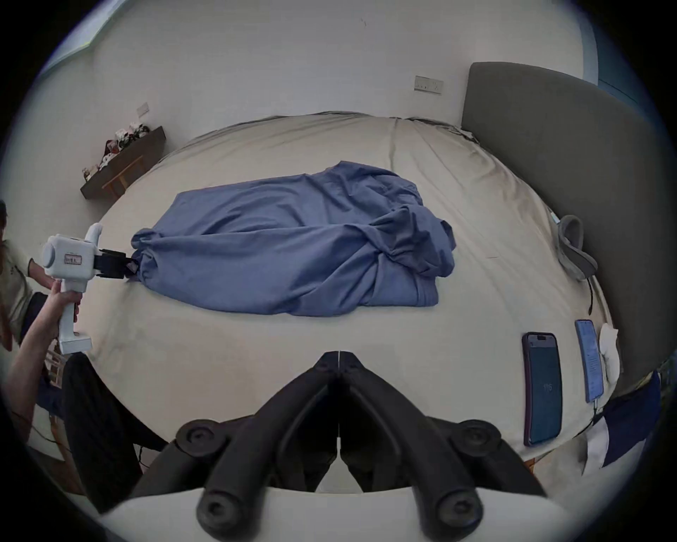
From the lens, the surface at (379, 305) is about 23.6 cm away.
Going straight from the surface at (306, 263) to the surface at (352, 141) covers 57.1 cm.
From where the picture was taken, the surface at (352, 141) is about 60.9 cm away.
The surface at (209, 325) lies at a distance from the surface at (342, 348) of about 17.4 cm.
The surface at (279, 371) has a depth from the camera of 19.1 cm.
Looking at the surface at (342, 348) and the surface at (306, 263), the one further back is the surface at (306, 263).
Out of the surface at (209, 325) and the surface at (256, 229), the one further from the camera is the surface at (256, 229).
